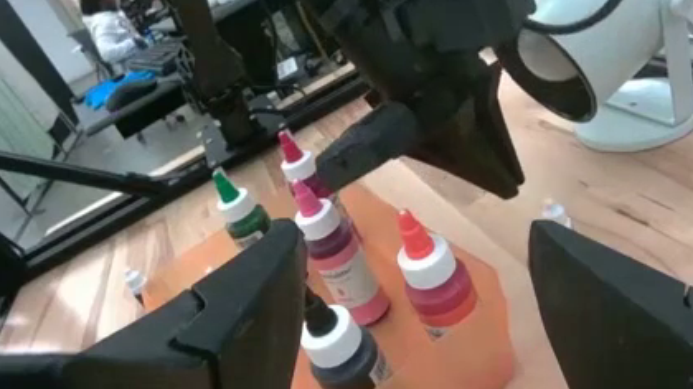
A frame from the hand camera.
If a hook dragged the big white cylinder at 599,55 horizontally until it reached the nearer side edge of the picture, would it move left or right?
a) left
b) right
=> b)
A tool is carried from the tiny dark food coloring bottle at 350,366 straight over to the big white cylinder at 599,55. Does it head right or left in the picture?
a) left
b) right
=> b)
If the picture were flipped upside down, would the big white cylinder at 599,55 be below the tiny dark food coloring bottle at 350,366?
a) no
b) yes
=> b)
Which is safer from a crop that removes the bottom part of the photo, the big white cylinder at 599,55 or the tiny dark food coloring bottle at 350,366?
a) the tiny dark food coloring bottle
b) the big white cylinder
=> b)
